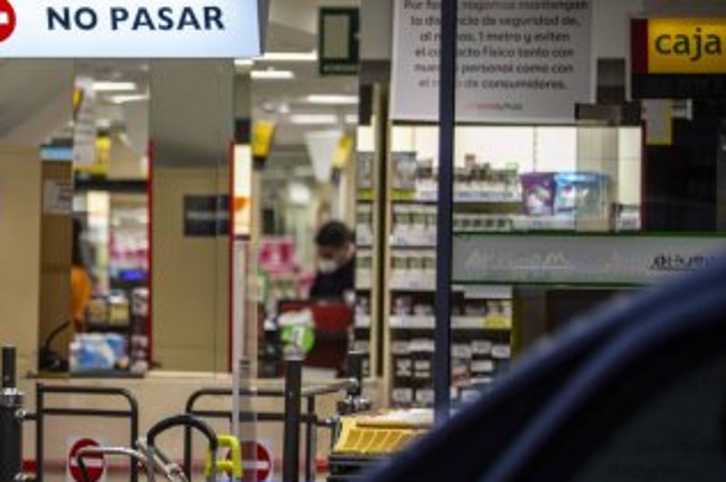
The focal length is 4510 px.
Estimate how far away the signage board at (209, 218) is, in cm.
2643.5
